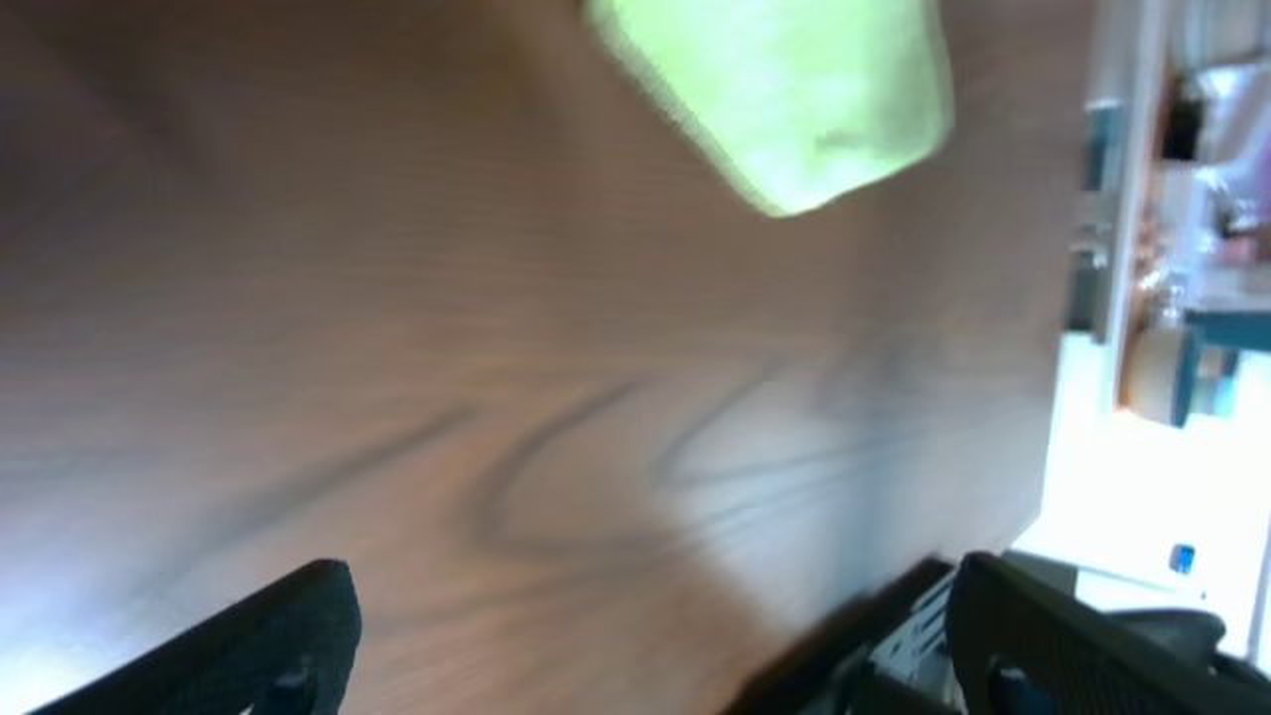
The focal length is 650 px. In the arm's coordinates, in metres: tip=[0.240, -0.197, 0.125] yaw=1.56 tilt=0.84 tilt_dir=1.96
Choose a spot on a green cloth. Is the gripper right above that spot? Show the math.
Green cloth: pixel (801, 82)
Going straight down, the gripper lands at: (306, 420)
Gap right in the image ≈ 0.251 m
Gap up in the image ≈ 0.139 m
Image right, in the arm's axes = (cos(yaw), sin(yaw)) = (cos(1.56), sin(1.56)) = (0.011, 1.000)
Image up, in the arm's axes = (-sin(yaw), cos(yaw)) = (-1.000, 0.011)
Move = gap right · image right + gap up · image up = 0.251 · (0.011, 1.000) + 0.139 · (-1.000, 0.011) = (-0.136, 0.253) m
New position = tip + move = (0.240, -0.197) + (-0.136, 0.253) = (0.104, 0.056) m
Distance to move = √((-0.136)² + 0.253²) = 0.287 m
Lined up (within 0.02 m)? 0.287 ≥ 0.02, so no
